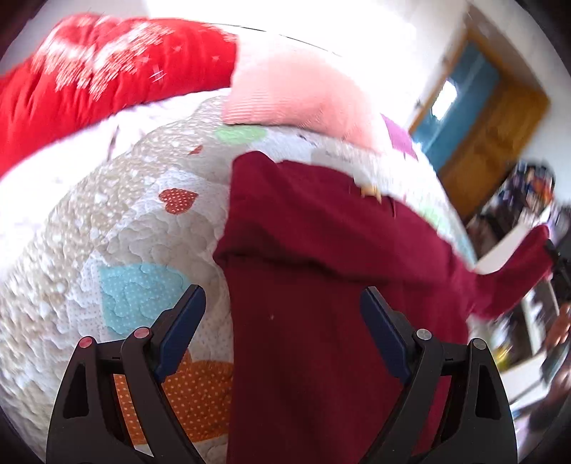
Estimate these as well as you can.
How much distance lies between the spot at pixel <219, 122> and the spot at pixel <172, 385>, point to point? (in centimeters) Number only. 40.1
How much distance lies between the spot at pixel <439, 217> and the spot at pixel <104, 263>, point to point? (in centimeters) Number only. 59.7
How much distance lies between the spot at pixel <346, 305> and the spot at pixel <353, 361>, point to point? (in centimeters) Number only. 5.4
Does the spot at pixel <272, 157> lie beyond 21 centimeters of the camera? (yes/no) yes
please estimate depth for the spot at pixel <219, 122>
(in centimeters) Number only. 36.0
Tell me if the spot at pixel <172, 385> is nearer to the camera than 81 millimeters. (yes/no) no
